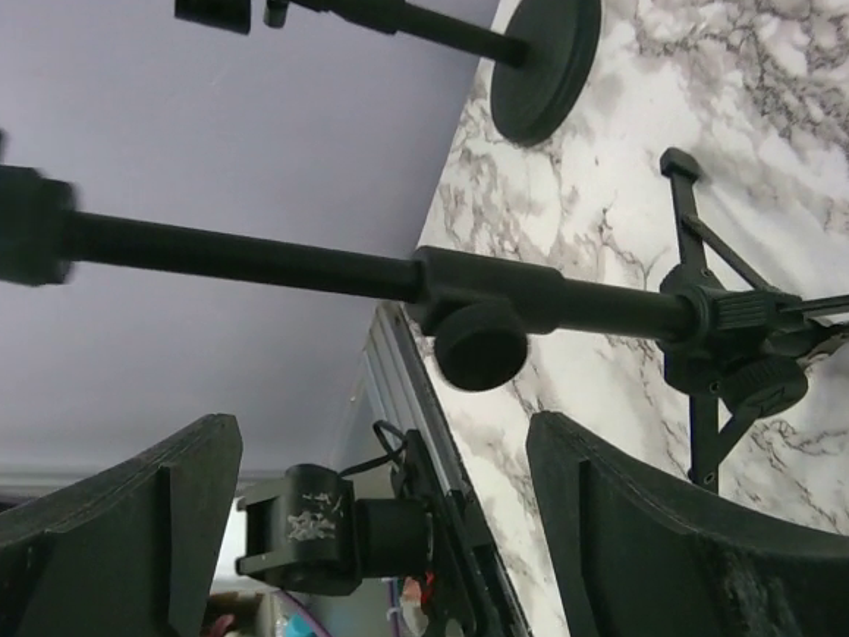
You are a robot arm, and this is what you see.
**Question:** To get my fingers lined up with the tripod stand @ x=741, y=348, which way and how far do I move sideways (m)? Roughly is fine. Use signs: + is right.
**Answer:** +0.10

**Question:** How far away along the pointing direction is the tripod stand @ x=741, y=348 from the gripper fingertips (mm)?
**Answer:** 24

